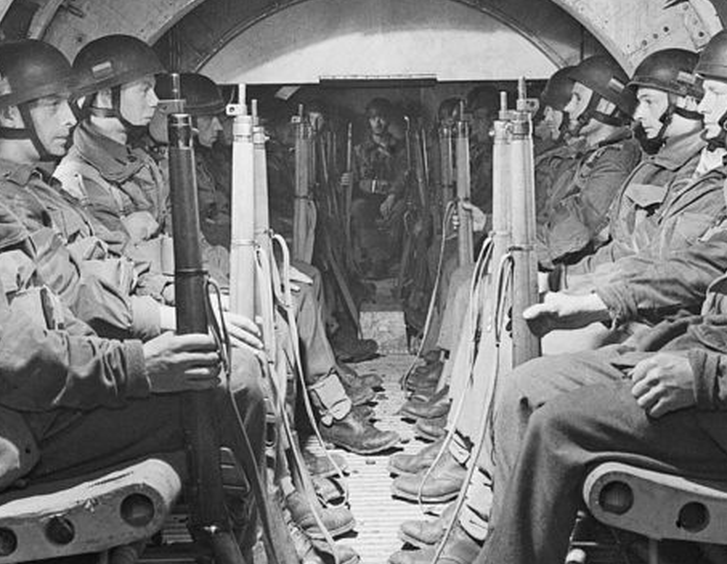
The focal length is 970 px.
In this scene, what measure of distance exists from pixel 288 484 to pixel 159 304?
961 mm

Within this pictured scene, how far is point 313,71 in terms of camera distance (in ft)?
21.5

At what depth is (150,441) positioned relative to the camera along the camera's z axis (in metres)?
3.09

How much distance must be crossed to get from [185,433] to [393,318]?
529 centimetres

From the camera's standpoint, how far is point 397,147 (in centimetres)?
854

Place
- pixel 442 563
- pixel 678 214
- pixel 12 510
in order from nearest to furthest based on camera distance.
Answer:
pixel 12 510 < pixel 442 563 < pixel 678 214

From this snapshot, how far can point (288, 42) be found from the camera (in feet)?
21.7

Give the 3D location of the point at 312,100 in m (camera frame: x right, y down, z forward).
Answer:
(-0.45, -1.58, 8.32)

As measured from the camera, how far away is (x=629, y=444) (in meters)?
2.86

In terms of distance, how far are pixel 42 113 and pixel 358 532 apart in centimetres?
246

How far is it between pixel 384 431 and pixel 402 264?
3097mm

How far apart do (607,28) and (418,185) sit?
2.84 meters

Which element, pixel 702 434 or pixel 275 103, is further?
pixel 275 103

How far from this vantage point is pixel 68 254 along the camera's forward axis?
3984 millimetres

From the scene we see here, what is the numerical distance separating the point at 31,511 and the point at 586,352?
72.7 inches

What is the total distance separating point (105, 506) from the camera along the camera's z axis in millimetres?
2743

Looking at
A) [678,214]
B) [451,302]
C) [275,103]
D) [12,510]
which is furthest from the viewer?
[275,103]

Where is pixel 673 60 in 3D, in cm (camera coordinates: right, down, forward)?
(178, -127, 548)

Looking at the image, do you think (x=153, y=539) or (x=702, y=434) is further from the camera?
(x=153, y=539)

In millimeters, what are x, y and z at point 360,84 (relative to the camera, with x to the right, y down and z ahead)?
(-23, -1403, 6787)

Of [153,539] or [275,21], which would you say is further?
[275,21]

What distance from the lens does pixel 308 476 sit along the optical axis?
443 centimetres

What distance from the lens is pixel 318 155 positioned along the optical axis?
8277mm
